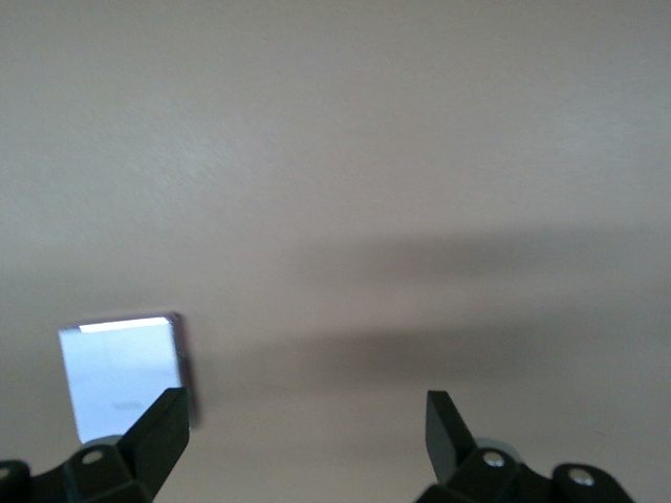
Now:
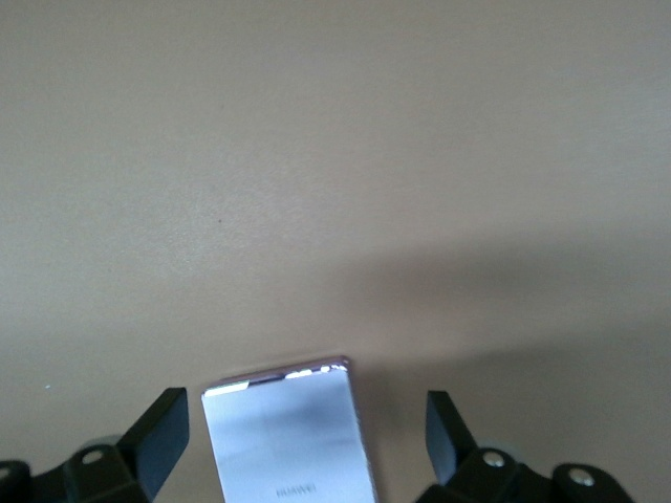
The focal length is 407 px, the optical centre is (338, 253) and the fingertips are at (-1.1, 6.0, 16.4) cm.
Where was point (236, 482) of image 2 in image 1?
[84, 396]
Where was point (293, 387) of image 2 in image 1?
[129, 334]
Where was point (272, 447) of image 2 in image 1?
[111, 376]
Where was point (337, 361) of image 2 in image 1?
[165, 314]
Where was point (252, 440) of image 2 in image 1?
[97, 370]
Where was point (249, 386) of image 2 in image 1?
[97, 331]
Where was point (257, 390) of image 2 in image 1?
[102, 334]
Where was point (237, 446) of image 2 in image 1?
[86, 373]
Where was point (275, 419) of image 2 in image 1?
[115, 357]
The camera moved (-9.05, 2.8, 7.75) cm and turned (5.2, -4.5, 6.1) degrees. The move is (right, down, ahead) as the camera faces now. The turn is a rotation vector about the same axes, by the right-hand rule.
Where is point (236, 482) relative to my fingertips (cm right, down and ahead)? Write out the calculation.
Same point in image 1: (84, 396)
Lens distortion: small
Corrected for the turn = (84, 396) rotated by (-5.2, 4.5, -6.1) degrees = (136, 456)
Parallax in x = 136 - 236 = -100 px
Pixels from centre = 136 - 338 = -202 px
Depth = (focal length × move right - pixels from centre × move ahead) / parallax = (407 × (-9.05) - (-202) × 7.75) / (-100) = (-3683.35 - (-1565.5)) / (-100) = -2117.85 / (-100) = 21.2 cm
Right of the camera = (x - centre x) × depth / focal length = (236 - 338) × 21.2 / 407 = -5.3 cm
Down from the camera = (y - centre y) × depth / focal length = (482 - 253) × 21.2 / 407 = 11.9 cm
Offset = (right, down, depth) - fingertips = (-5.3, 11.9, 21.2) - (-1.1, 6.0, 16.4) = (-4.2, 5.9, 4.8) cm
Between the fingers? no
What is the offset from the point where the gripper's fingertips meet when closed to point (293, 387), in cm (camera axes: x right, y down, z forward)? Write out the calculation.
Same point in image 1: (129, 334)
Lens distortion: small
Corrected for the turn = (129, 334) rotated by (-5.2, 4.5, -6.1) degrees = (175, 390)
Parallax in x = 175 - 293 = -118 px
Pixels from centre = 175 - 338 = -163 px
Depth = (focal length × move right - pixels from centre × move ahead) / parallax = (407 × (-9.05) - (-163) × 7.75) / (-118) = (-3683.35 - (-1263.25)) / (-118) = -2420.1 / (-118) = 20.5 cm
Right of the camera = (x - centre x) × depth / focal length = (293 - 338) × 20.5 / 407 = -2.3 cm
Down from the camera = (y - centre y) × depth / focal length = (387 - 253) × 20.5 / 407 = 6.7 cm
Offset = (right, down, depth) - fingertips = (-2.3, 6.7, 20.5) - (-1.1, 6.0, 16.4) = (-1.2, 0.7, 4.1) cm
Between the fingers? no
